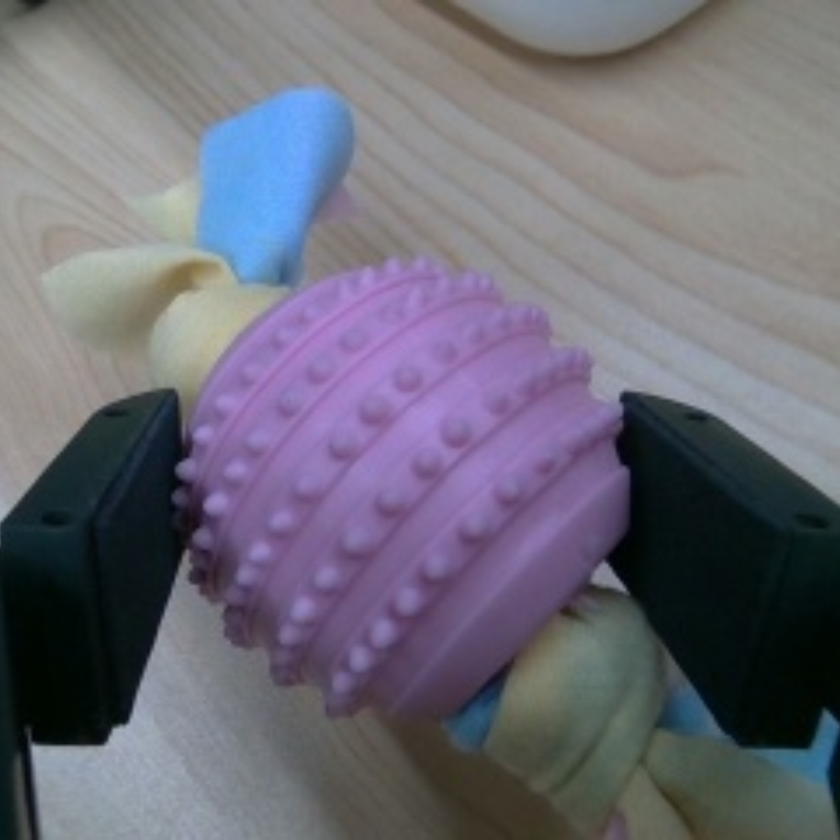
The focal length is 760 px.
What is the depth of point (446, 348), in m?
0.08
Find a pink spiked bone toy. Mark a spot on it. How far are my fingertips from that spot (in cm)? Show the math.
Where the fingertips would meet: at (394, 463), depth ~ 11.2 cm
Pink spiked bone toy: at (404, 491), depth ~ 7.8 cm
Forward = object depth - fingertip depth = 7.8 - 11.2 = -3.4 cm
Right of the fingertips ~ -0.2 cm
Down from the fingertips ~ 0.1 cm
Straight-line distance = sqrt(forward**2 + right**2 + down**2) = sqrt((-3.4)**2 + (-0.2)**2 + 0.1**2) = 3.4 cm
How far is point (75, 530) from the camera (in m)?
0.07
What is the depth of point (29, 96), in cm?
21.5
